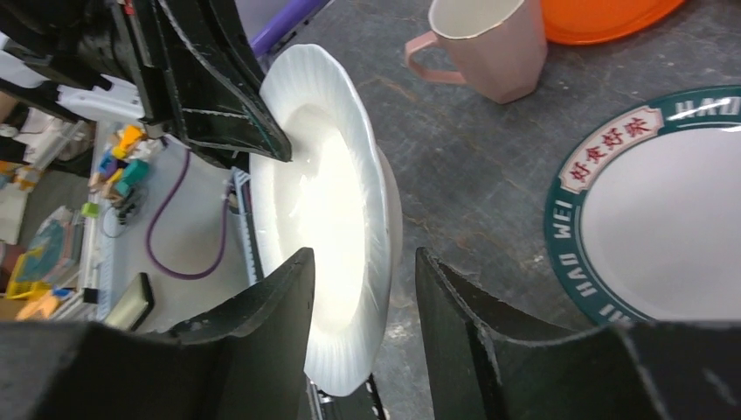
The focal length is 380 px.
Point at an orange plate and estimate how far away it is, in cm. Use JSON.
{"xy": [585, 22], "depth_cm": 35.5}
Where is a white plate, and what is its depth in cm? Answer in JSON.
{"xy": [325, 196], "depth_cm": 23.0}
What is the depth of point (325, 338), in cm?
19.5
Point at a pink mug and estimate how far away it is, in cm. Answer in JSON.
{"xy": [487, 31], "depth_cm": 28.3}
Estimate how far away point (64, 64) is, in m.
0.29
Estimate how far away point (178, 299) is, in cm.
56.1
